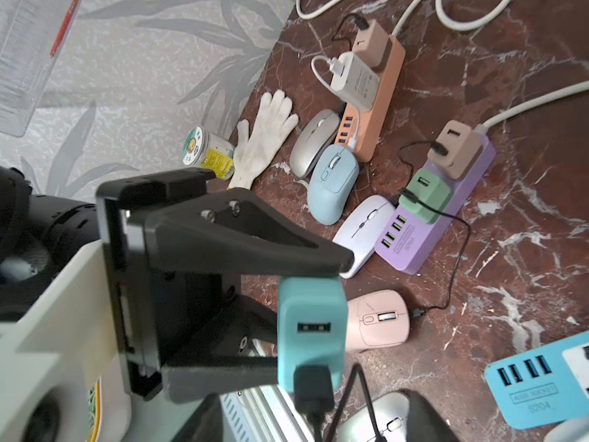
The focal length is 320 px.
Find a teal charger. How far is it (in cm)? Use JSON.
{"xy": [311, 297], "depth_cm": 11.6}
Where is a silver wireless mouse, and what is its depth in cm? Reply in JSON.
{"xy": [317, 136], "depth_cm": 49.6}
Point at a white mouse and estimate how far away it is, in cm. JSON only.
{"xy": [361, 228], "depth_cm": 40.3}
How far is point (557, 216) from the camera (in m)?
0.30
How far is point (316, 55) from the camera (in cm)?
57.8
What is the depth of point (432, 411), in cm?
8.4
